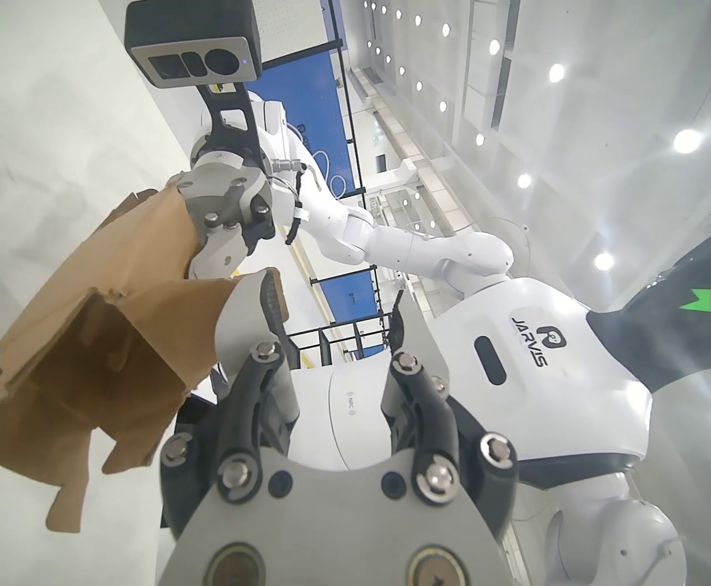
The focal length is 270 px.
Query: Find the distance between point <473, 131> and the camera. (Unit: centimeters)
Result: Approximately 481.6 centimetres
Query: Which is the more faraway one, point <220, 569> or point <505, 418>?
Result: Point <505, 418>
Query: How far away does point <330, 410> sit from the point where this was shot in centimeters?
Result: Approximately 43.5 centimetres
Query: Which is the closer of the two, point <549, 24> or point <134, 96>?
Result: Point <134, 96>
